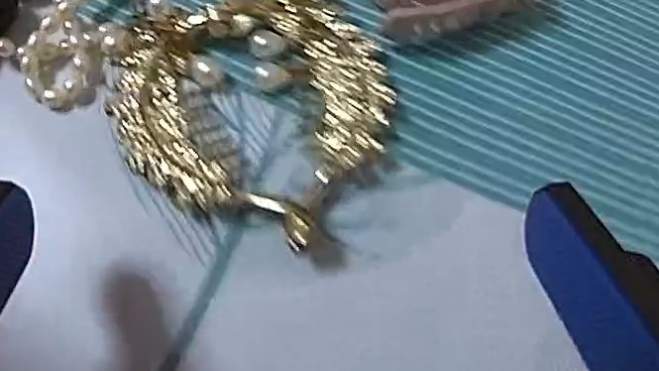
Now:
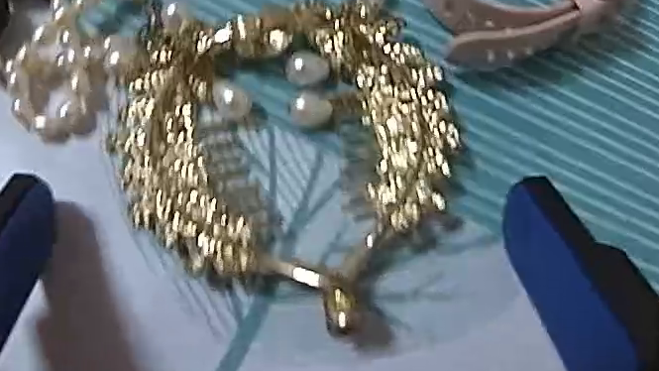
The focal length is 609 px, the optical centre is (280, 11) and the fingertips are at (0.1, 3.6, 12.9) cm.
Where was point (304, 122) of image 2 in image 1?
[266, 87]
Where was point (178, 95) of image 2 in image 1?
[163, 69]
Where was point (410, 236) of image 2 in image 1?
[356, 175]
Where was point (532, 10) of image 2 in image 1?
out of view
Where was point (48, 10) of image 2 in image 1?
[51, 4]
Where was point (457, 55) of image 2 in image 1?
[391, 30]
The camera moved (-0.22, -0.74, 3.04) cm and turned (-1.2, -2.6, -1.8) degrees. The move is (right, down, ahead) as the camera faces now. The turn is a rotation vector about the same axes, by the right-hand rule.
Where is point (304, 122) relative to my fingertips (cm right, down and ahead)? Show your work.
Same point in image 1: (266, 87)
Lens distortion: small
Corrected for the turn = (266, 87) rotated by (1.2, 2.6, 1.8) degrees = (291, 74)
Parallax in y = 74 - 122 = -48 px
Pixels from centre = 74 - 11 = 63 px
Depth = (focal length * move down - pixels from centre * move ahead) / parallax = (609 * (-0.74) - 63 * 3.04) / (-48) = (-450.66 - 191.52) / (-48) = -642.18 / (-48) = 13.4 cm
Right of the camera = (x - centre x) * depth / focal length = (304 - 280) * 13.4 / 609 = 0.5 cm
Down from the camera = (y - centre y) * depth / focal length = (122 - 11) * 13.4 / 609 = 2.4 cm
Offset = (right, down, depth) - fingertips = (0.5, 2.4, 13.4) - (0.1, 3.6, 12.9) = (0.4, -1.2, 0.5) cm
Would closing now pinch that exact spot? maybe
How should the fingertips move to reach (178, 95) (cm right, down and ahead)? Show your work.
Same point in image 1: (163, 69)
Lens distortion: small
Corrected for the turn = (163, 69) rotated by (1.2, 2.6, 1.8) degrees = (190, 53)
Parallax in y = 53 - 95 = -42 px
Pixels from centre = 53 - 11 = 42 px
Depth = (focal length * move down - pixels from centre * move ahead) / parallax = (609 * (-0.74) - 42 * 3.04) / (-42) = (-450.66 - 127.68) / (-42) = -578.34 / (-42) = 13.8 cm
Right of the camera = (x - centre x) * depth / focal length = (178 - 280) * 13.8 / 609 = -2.3 cm
Down from the camera = (y - centre y) * depth / focal length = (95 - 11) * 13.8 / 609 = 1.9 cm
Offset = (right, down, depth) - fingertips = (-2.3, 1.9, 13.8) - (0.1, 3.6, 12.9) = (-2.4, -1.7, 0.9) cm
Would closing now pinch that exact spot? maybe
